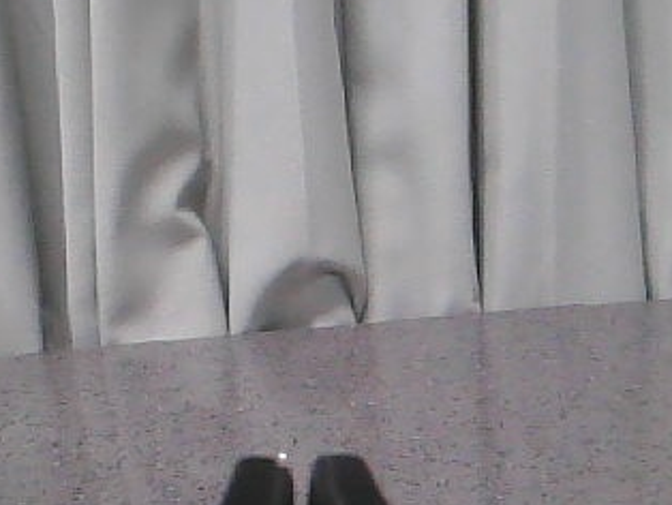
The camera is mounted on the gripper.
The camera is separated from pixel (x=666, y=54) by 738 millimeters.
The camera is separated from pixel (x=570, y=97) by 717 millimeters.
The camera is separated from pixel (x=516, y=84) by 714 millimeters.
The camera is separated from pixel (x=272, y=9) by 671 millimeters.
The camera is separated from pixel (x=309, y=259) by 719 millimeters.
